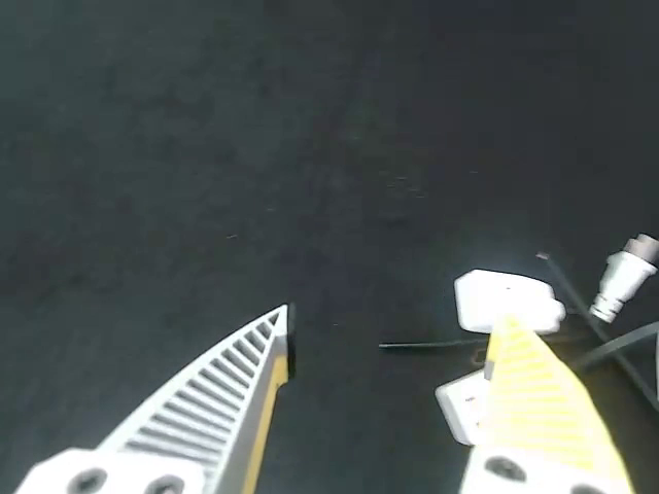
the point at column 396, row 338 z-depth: 25.9 centimeters.
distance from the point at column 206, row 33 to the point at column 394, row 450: 28.0 centimeters.
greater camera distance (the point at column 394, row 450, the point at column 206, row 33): The point at column 206, row 33.
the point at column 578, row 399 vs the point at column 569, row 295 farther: The point at column 569, row 295.
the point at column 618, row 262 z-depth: 27.0 centimeters.
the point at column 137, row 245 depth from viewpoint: 26.5 centimeters.
